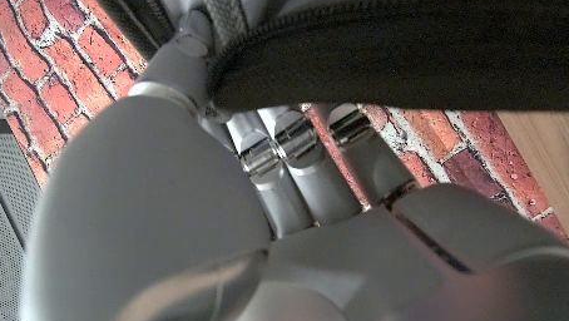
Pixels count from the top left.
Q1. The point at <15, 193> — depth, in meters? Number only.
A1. 1.148

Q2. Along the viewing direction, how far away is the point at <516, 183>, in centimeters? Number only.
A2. 48.2

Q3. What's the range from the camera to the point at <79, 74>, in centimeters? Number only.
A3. 52.9

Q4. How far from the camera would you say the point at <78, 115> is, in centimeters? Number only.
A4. 54.2

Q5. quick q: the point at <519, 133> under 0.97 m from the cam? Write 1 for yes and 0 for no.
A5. 1

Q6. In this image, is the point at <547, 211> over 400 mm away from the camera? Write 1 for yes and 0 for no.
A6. 1

